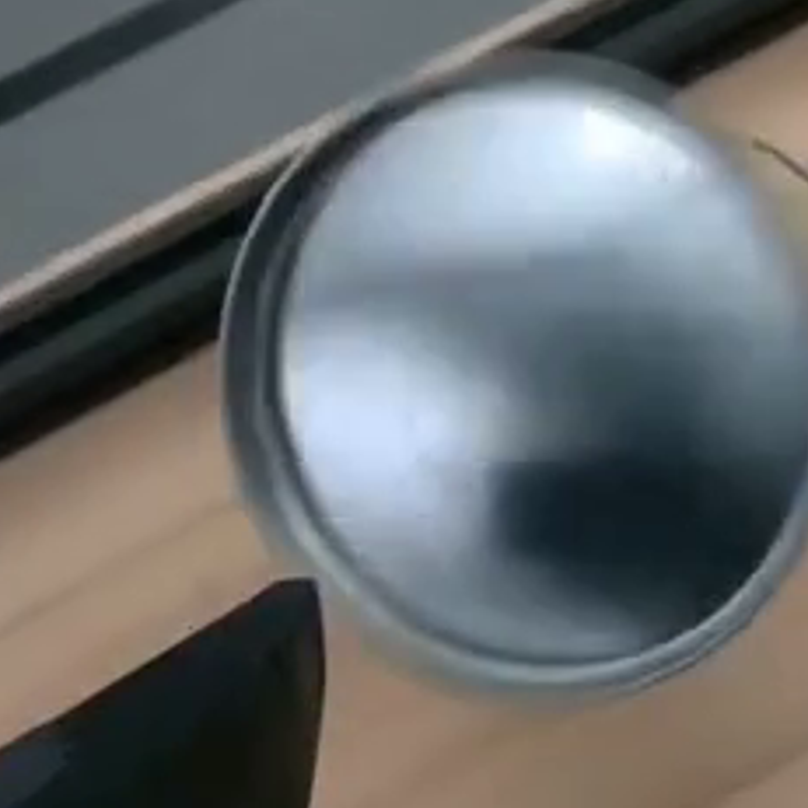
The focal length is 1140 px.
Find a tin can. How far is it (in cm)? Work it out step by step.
Pixel: (547, 299)
Endpoints: (395, 652), (670, 102)
Size in pixels = sqrt((670 - 395)^2 + (652 - 102)^2) = 615 px
Real size ≈ 6.7 cm
Distance from the camera = focal length * real size / size in pixels = 1140 * 6.7 / 615 = 12.4 cm
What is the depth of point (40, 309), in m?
0.234
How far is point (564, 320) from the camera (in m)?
0.117
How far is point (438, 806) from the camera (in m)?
0.200
